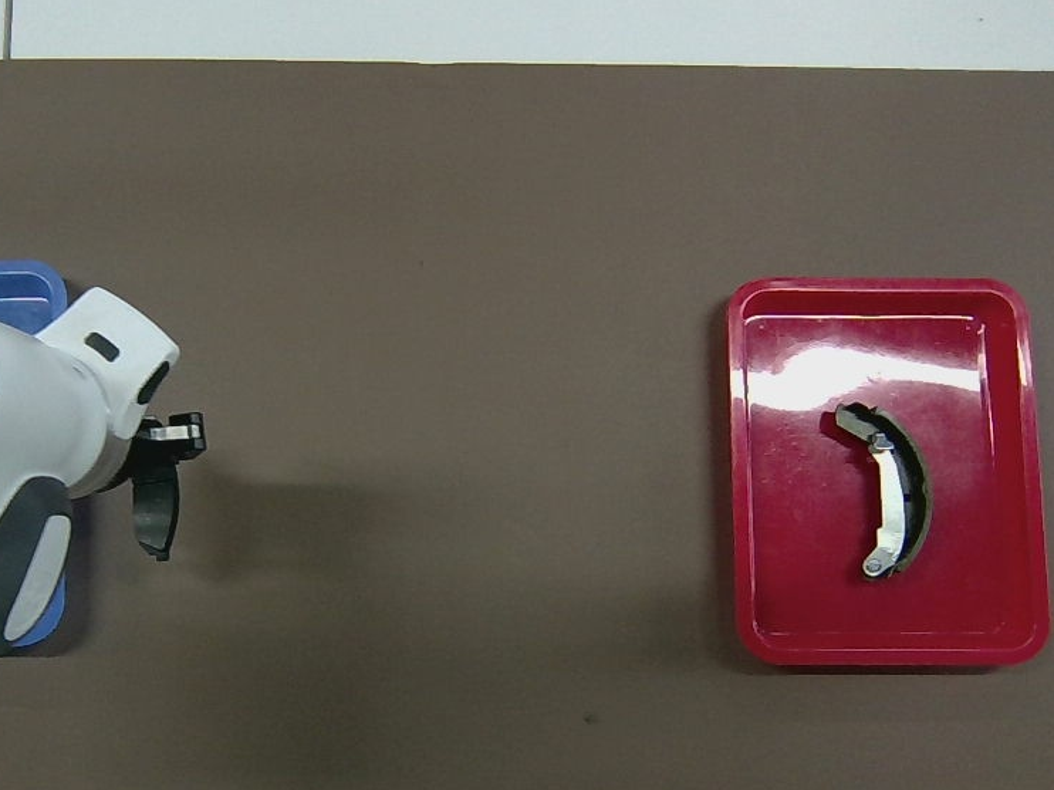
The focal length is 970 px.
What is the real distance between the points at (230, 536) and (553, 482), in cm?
28.7
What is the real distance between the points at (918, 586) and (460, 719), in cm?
41.3
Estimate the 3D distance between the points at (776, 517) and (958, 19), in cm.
50.6
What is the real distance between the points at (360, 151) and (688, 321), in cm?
33.6
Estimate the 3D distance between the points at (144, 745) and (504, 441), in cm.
40.8
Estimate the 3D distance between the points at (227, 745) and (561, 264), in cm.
51.7
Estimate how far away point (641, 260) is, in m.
0.881
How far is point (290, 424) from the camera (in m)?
0.869
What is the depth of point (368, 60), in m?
0.906
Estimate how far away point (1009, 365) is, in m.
0.846
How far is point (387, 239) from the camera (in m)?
0.884
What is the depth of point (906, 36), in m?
0.907
